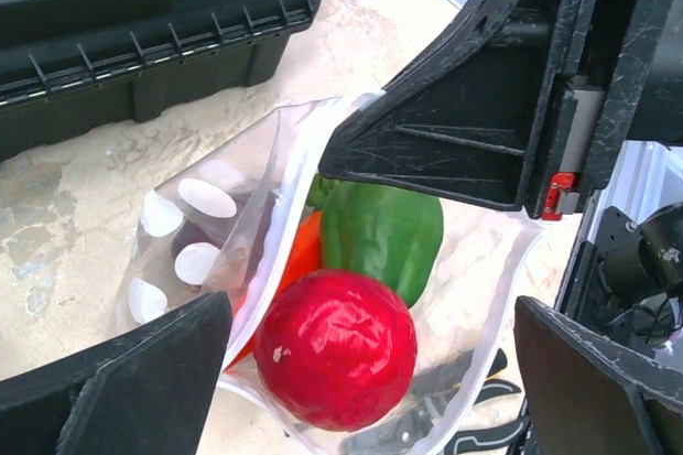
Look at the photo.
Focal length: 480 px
the red apple at column 337, row 345 left/right of gripper	left
tool tip to the green pepper at column 381, row 230 (inches)	5
